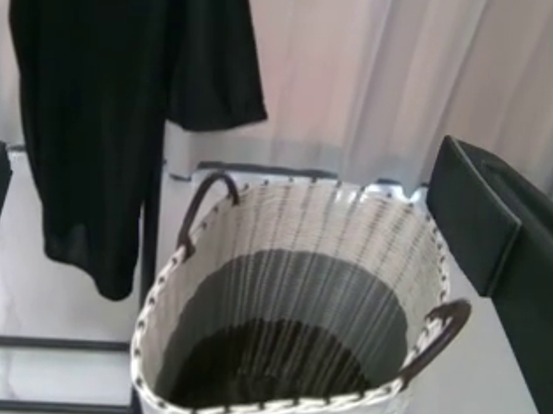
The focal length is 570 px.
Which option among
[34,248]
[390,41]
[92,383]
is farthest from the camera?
[390,41]

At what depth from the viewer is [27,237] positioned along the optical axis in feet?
4.26

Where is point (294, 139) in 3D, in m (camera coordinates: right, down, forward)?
(0.042, -0.197, 1.679)

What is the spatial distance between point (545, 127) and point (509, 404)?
0.85m

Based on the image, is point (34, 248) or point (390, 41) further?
point (390, 41)

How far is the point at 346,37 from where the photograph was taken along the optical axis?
1.48 m

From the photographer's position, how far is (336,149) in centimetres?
171.4

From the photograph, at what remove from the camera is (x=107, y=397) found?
3.391ft

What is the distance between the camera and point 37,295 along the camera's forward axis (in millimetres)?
1176

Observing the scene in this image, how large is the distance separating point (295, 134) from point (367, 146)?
0.21 meters

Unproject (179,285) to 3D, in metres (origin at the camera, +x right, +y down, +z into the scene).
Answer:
(-0.131, 0.104, 0.761)

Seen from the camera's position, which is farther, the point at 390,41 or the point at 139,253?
the point at 390,41

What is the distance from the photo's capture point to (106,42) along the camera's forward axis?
563mm

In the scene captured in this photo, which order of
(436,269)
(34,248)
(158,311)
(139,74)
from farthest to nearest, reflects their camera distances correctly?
1. (34,248)
2. (436,269)
3. (158,311)
4. (139,74)

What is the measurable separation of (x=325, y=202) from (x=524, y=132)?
1.02m

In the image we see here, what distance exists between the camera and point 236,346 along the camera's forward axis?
40.75 inches

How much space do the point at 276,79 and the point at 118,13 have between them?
1.02 meters

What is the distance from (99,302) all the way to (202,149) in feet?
1.92

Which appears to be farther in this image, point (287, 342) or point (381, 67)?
point (381, 67)

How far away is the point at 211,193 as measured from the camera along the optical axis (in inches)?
33.92

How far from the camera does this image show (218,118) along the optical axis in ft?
1.83

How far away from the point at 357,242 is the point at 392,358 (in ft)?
0.62

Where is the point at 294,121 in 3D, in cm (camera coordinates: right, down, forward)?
(4.2, -24.2, 163.6)
